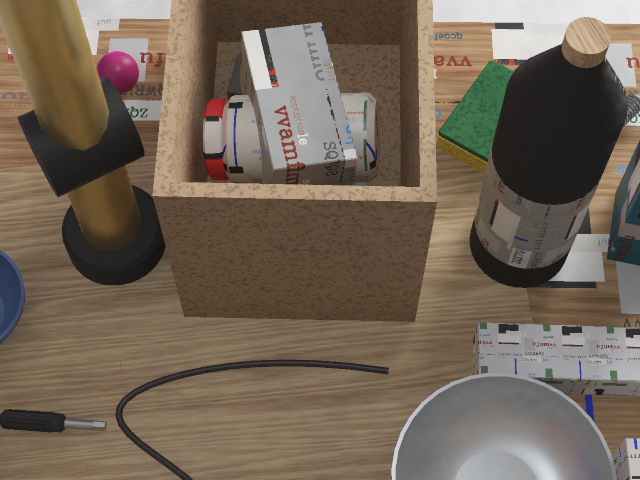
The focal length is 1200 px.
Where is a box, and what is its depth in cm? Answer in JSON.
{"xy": [297, 106], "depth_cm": 92.3}
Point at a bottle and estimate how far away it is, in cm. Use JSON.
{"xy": [548, 157], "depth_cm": 85.5}
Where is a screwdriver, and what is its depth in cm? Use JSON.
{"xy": [45, 421], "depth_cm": 98.2}
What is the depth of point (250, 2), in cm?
111.0
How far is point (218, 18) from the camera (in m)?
1.133
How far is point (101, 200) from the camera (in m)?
0.951
